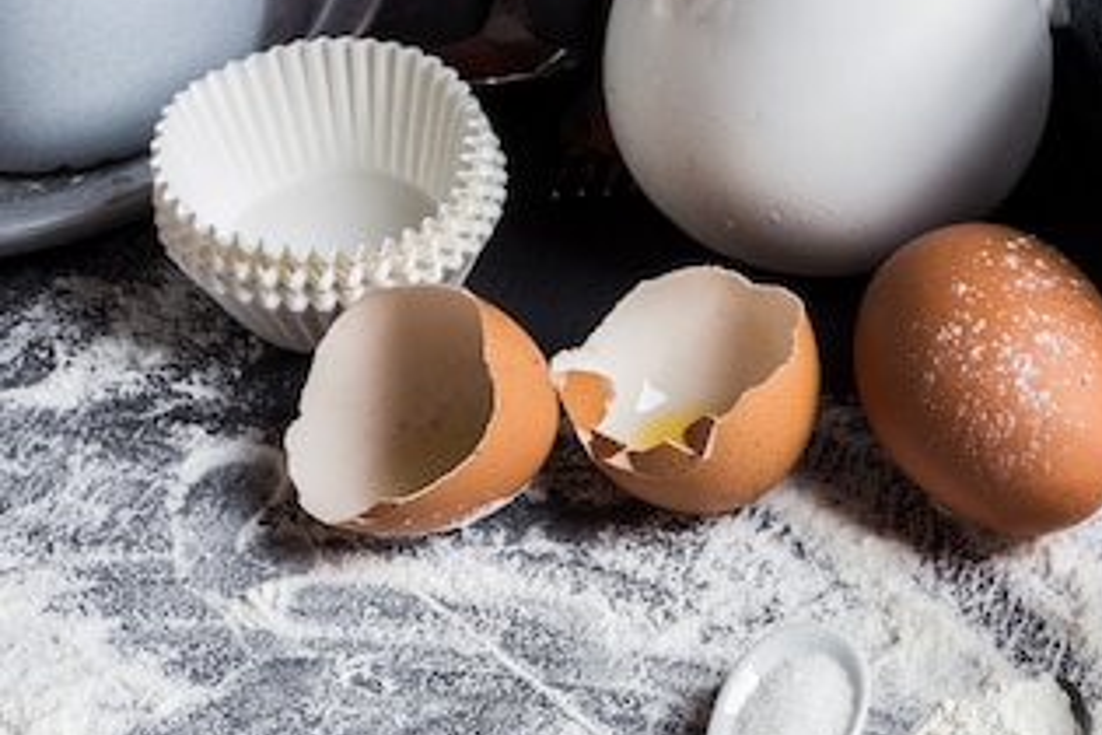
Any idea how wide the cracked eggshell half at pixel (421, 414) is?
41 millimetres
